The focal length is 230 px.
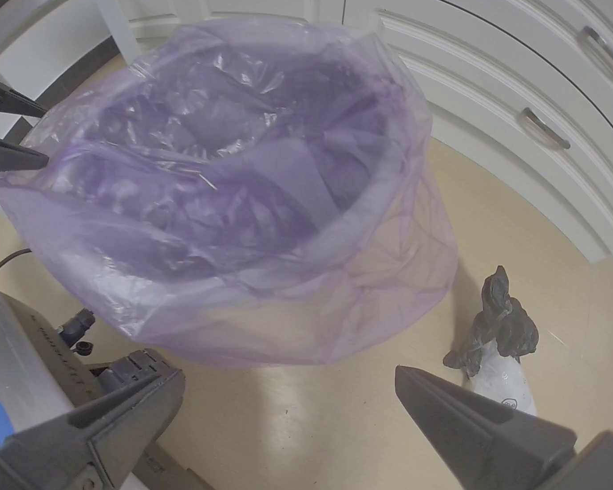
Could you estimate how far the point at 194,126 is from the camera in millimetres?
198

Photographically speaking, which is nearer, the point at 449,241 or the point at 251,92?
the point at 251,92

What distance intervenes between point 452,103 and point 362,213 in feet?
1.43

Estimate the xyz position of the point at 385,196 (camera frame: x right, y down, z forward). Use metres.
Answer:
(0.035, -0.022, 0.100)

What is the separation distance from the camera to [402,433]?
0.838 ft

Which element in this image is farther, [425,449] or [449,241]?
[449,241]

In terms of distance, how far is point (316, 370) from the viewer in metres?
0.28

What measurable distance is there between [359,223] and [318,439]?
1.015 feet

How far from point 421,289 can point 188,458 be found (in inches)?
16.78

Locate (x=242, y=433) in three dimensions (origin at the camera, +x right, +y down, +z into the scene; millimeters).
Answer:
(-81, 255, 244)

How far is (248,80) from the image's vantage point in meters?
0.17

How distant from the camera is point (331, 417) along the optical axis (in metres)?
0.26

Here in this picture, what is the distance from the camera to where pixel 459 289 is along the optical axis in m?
0.34

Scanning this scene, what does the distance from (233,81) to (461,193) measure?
17.08 inches

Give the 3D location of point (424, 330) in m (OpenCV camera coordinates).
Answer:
(0.177, 0.124, 0.311)

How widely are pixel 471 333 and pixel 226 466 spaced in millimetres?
392

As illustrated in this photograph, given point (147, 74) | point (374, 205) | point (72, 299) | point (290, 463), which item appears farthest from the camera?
point (72, 299)

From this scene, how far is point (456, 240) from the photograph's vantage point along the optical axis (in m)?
0.37

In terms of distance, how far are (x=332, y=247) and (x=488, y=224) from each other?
0.45 metres

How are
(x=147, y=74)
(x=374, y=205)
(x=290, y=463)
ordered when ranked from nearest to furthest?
(x=374, y=205) < (x=147, y=74) < (x=290, y=463)

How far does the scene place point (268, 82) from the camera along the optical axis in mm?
173

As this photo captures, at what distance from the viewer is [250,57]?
0.521 feet

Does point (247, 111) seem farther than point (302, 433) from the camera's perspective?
No
